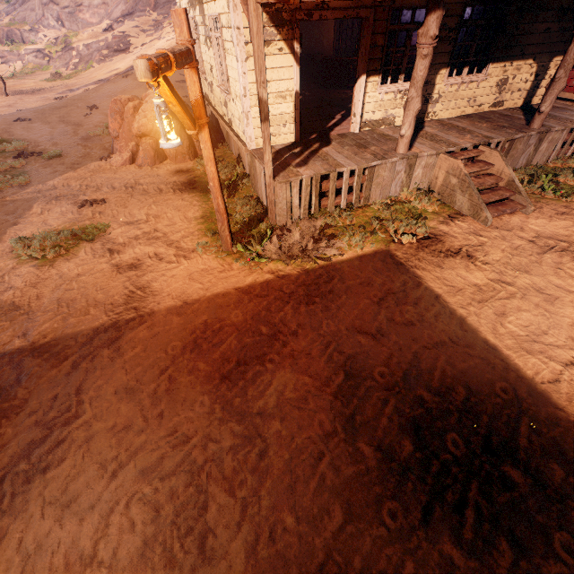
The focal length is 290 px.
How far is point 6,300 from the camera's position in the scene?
4.79 meters

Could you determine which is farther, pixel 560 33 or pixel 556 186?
pixel 560 33

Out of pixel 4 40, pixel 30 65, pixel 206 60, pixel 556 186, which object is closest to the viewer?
pixel 556 186

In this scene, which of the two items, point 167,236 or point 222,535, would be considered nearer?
point 222,535

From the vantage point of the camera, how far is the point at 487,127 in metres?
7.42

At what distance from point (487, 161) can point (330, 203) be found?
3.84 meters

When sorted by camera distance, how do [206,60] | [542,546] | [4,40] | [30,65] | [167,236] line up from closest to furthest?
[542,546], [167,236], [206,60], [30,65], [4,40]

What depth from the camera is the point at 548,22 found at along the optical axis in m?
7.45

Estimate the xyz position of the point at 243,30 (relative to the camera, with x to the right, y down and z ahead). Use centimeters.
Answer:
(-82, -482, 540)

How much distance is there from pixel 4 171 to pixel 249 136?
8.42 meters

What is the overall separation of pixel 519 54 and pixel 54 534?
12.9 meters

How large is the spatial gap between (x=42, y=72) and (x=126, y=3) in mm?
10115

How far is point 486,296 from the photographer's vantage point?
14.8 feet

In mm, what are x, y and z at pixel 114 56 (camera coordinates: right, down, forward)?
(-14052, -18797, 23359)

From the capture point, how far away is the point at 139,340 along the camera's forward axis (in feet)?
13.5

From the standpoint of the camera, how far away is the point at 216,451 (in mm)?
3023

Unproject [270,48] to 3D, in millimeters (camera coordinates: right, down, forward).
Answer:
(-332, -4764, 5742)

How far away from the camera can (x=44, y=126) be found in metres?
12.8

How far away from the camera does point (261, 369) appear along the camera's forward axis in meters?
3.70

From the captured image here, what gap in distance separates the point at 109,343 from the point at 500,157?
27.7 ft

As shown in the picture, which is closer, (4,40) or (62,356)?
(62,356)

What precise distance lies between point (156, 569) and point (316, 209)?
5891 millimetres

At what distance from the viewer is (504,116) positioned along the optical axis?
806cm
